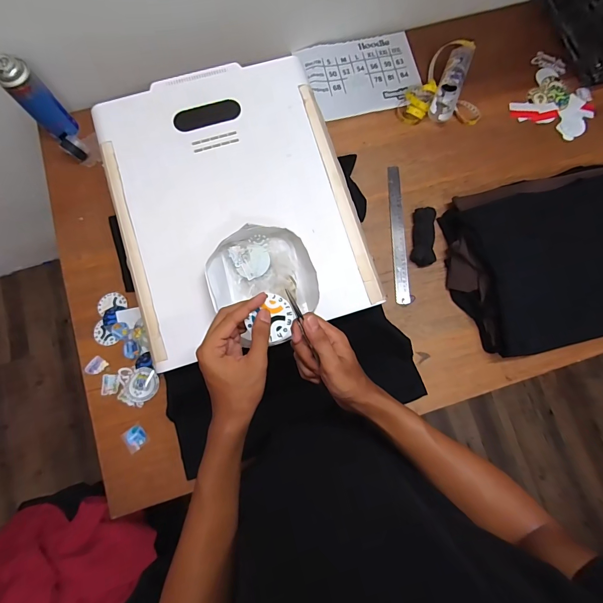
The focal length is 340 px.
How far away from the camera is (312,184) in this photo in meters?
0.61

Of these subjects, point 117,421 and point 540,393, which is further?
point 540,393

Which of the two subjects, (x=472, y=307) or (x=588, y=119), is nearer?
(x=472, y=307)

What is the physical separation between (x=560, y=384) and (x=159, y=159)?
1.77 m

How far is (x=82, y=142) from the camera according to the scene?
2.612 ft

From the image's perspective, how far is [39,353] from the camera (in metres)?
1.54

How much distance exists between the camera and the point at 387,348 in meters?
0.69

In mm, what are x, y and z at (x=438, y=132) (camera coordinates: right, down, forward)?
(329, -404, 822)

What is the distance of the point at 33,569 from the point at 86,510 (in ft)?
0.40

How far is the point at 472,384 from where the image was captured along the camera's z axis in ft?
2.39

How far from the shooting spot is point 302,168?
613 mm

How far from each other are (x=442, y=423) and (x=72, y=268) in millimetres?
1419

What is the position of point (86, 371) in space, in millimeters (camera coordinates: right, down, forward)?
(-435, 141, 696)

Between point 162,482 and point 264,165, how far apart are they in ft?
2.10

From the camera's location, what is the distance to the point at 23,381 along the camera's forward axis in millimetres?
1498

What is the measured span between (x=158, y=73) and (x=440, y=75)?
0.85 metres

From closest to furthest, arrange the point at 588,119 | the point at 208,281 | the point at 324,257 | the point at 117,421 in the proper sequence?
the point at 208,281, the point at 324,257, the point at 117,421, the point at 588,119

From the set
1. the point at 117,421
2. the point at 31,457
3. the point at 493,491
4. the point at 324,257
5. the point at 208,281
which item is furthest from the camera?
the point at 31,457

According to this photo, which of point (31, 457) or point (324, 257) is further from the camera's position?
point (31, 457)

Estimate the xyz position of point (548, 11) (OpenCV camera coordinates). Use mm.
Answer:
(628, -738, 874)

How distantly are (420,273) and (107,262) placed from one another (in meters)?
0.69

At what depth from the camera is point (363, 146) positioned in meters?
0.82

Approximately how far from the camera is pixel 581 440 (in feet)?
4.89
